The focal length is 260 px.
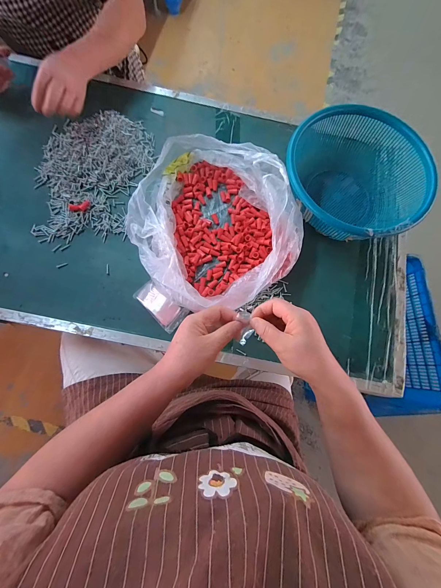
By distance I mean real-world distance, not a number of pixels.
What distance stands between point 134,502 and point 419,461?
1763 millimetres

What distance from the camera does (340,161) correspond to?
627mm

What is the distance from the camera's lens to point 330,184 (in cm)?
61.3

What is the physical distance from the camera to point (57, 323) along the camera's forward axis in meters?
0.503

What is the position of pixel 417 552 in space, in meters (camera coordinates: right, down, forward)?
(0.177, 0.231, 0.235)

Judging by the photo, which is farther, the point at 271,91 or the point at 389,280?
the point at 271,91

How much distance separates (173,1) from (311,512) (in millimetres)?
2585

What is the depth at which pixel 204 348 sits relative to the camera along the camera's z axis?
0.325m

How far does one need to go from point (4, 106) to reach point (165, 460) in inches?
30.35

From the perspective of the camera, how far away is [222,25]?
1.749m

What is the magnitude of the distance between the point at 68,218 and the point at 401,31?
2560 mm

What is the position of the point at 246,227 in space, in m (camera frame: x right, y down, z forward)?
(0.054, -0.141, 0.553)

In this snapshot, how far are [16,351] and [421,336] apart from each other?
1.698 metres

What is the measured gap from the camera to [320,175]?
62.7cm

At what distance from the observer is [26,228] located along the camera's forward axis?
0.522 metres

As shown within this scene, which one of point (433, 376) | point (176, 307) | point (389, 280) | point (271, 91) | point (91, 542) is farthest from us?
point (271, 91)

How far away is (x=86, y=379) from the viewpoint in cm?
50.6

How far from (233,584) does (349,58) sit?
2.581 m

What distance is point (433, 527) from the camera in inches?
10.41

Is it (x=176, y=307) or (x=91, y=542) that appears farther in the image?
(x=176, y=307)

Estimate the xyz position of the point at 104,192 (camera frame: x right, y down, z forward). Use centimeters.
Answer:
(-24.7, -21.6, 55.7)

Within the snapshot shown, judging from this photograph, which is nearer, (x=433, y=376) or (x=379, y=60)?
(x=433, y=376)

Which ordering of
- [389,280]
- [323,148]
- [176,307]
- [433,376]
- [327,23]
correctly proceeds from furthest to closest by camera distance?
[327,23], [433,376], [323,148], [389,280], [176,307]
